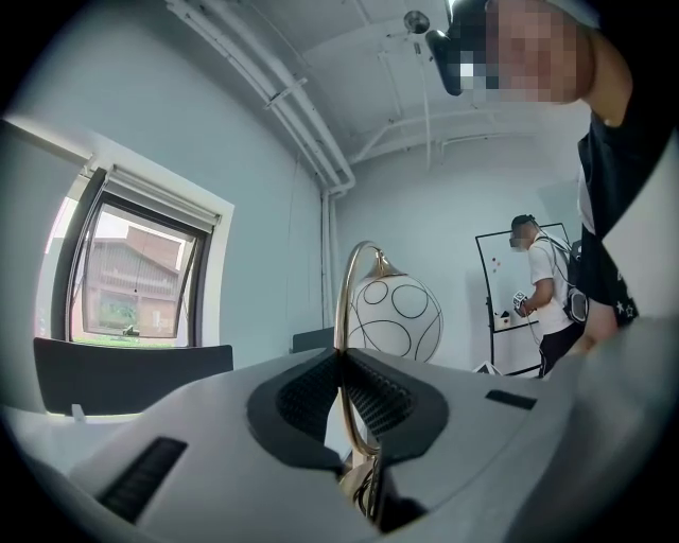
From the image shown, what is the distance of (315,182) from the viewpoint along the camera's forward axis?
6.007 feet

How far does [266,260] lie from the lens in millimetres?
1008

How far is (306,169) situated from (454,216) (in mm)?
1817

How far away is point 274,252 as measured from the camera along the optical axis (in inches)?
42.54

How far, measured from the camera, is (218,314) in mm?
653

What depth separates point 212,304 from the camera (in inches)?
27.37

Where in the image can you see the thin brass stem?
(343, 309)

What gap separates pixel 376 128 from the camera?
1750 millimetres

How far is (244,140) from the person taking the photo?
33.51 inches

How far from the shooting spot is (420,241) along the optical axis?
168.9 centimetres

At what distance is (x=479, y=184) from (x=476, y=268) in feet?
3.70

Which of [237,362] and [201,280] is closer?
[237,362]

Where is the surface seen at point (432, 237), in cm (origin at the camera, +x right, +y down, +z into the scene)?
(105.6, -39.3, 164.9)

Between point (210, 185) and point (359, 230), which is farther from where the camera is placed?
point (359, 230)

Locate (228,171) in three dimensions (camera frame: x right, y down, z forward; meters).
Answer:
(-0.665, -0.604, 0.754)

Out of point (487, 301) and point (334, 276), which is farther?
point (334, 276)

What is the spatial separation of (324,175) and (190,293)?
1799 mm

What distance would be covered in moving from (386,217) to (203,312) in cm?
199.0
